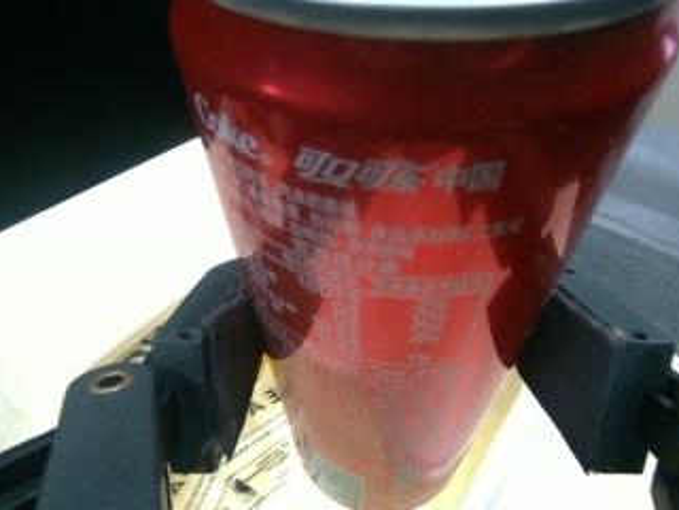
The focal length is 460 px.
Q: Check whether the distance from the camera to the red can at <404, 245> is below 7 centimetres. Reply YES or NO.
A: YES
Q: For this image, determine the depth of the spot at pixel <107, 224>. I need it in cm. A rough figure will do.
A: 48 centimetres
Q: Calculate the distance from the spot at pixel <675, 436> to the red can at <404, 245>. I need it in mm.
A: 51 millimetres
